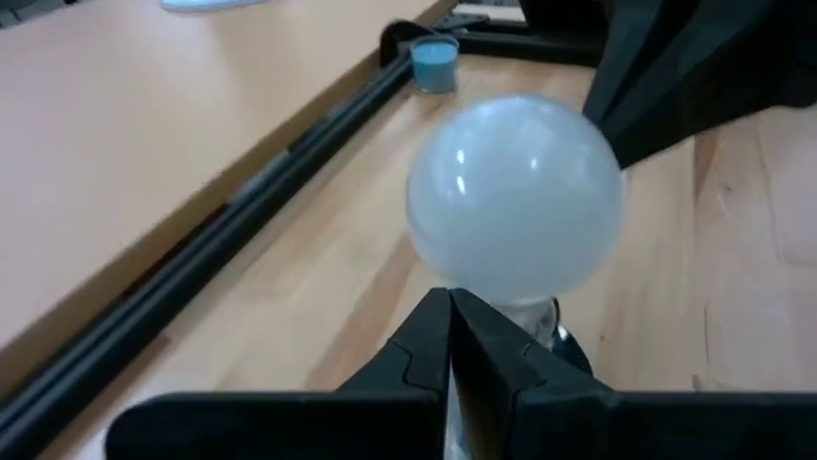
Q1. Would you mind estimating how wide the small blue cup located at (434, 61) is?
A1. 4.5 centimeters.

